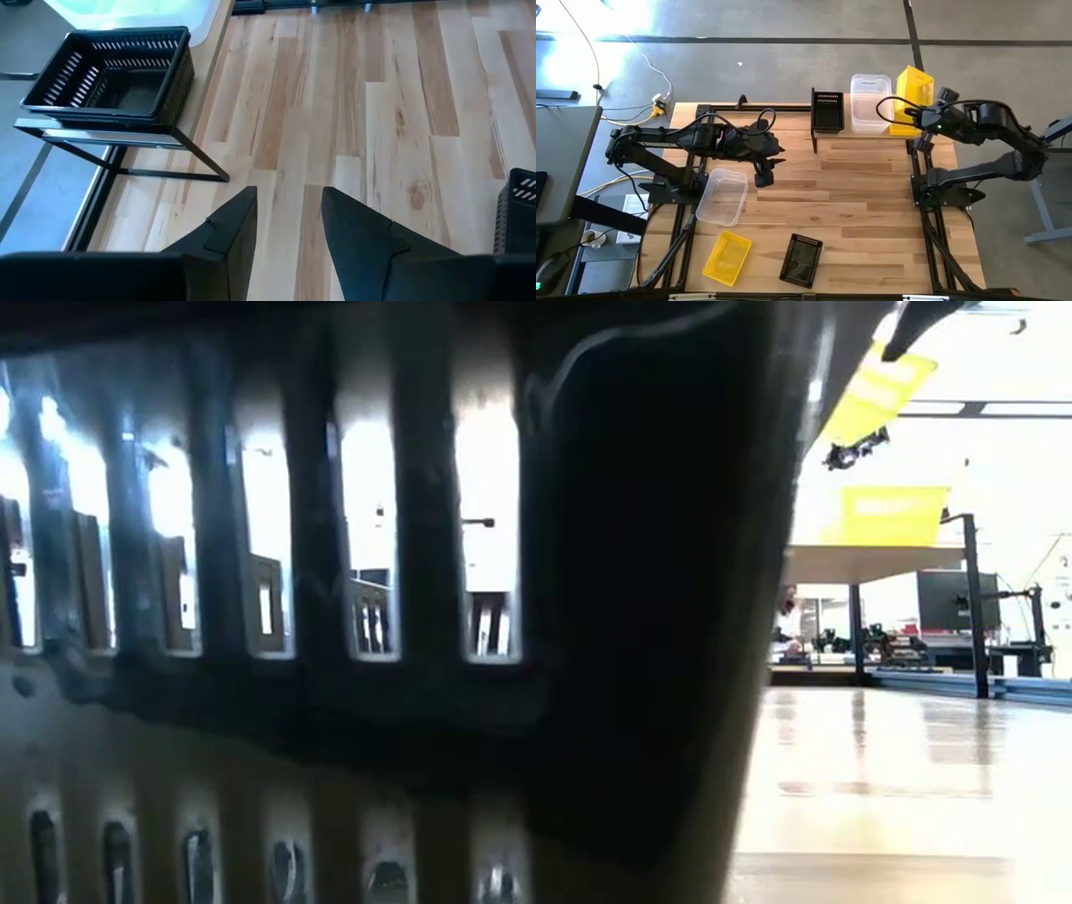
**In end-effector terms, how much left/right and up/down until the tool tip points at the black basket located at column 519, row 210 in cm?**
right: 30.2, down: 12.7

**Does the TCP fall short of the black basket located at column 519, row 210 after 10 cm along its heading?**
yep

